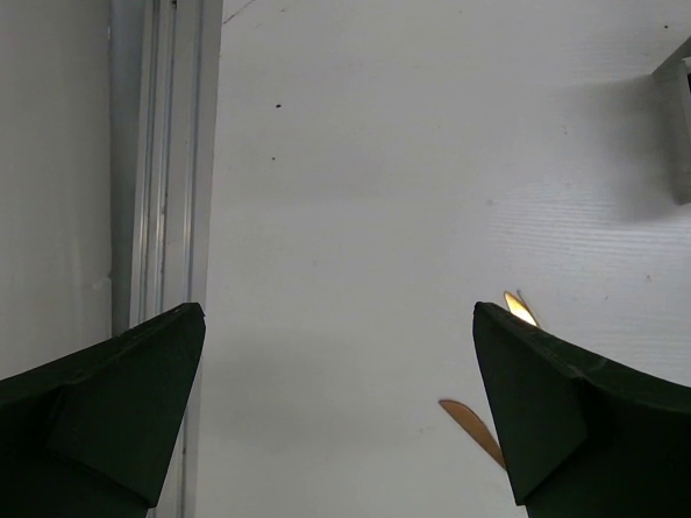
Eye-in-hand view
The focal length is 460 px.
Query: Can you tell me which is farther away, pixel (354, 66) or pixel (628, 395)?
Result: Pixel (354, 66).
Query: From where this photo was taken, how far away is pixel (360, 495) (cm)? Roughly is fine.
Result: 38 cm.
Query: From where this photo was taken, how far away is pixel (20, 49) (cm)? Roughly is fine.
Result: 38 cm.
Query: Distance of pixel (468, 426) from the lens (cm)? Roughly is fine.
Result: 36 cm.
Query: What depth does the camera see pixel (0, 6) at (cm)? Roughly is fine.
Result: 37 cm.
Query: What's the camera depth reading for pixel (464, 12) (cm)? Roughly is fine.
Result: 39 cm.
